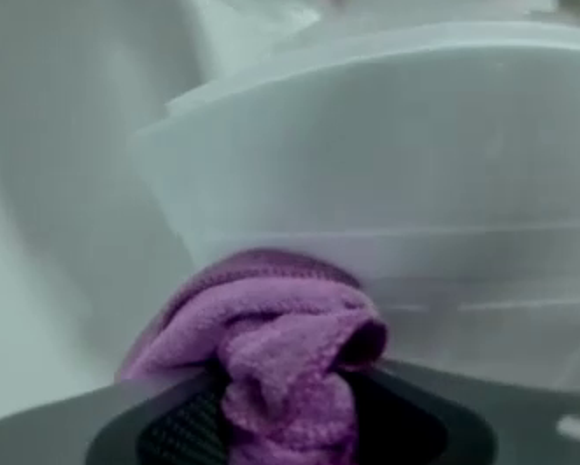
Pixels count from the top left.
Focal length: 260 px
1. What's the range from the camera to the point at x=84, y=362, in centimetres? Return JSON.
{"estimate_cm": 18.0}
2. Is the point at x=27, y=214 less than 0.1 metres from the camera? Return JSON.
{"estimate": false}
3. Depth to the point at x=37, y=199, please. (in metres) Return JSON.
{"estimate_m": 0.149}
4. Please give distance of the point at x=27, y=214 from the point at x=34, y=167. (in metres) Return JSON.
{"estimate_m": 0.037}
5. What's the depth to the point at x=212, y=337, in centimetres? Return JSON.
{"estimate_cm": 9.3}
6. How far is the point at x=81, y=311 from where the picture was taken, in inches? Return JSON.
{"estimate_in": 7.2}
